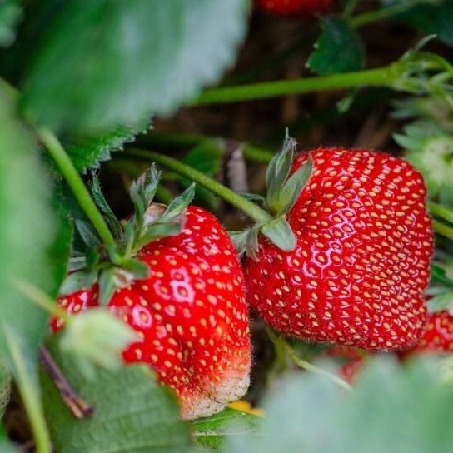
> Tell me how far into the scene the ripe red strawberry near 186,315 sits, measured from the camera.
0.233 m.
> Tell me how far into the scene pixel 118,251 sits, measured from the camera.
0.233 m.
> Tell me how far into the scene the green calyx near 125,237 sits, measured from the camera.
0.235 m.
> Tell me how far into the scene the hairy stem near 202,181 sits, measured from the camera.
0.261 m.
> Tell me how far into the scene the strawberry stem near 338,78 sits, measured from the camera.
0.287 m.
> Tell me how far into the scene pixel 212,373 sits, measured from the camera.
0.240 m.
